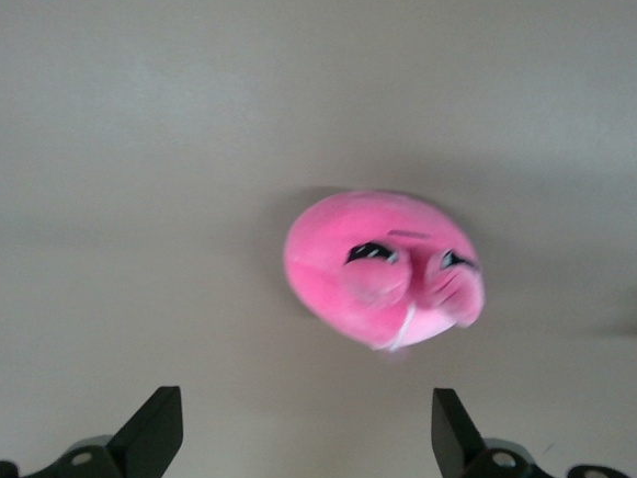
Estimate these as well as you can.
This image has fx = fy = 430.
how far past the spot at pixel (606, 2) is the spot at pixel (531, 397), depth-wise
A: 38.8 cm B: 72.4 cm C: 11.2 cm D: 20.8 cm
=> C: 11.2 cm
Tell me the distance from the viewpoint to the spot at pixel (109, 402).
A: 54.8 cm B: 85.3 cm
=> A: 54.8 cm
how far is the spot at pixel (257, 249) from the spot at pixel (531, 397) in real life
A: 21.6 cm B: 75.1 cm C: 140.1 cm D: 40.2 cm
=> D: 40.2 cm
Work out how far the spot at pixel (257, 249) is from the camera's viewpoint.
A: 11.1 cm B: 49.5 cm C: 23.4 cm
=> B: 49.5 cm
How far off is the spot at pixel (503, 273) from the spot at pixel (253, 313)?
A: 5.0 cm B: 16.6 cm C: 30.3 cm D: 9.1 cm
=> C: 30.3 cm
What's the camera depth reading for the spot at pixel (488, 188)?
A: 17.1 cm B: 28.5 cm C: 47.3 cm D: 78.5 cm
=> C: 47.3 cm
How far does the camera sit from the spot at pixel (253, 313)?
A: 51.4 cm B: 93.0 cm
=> A: 51.4 cm
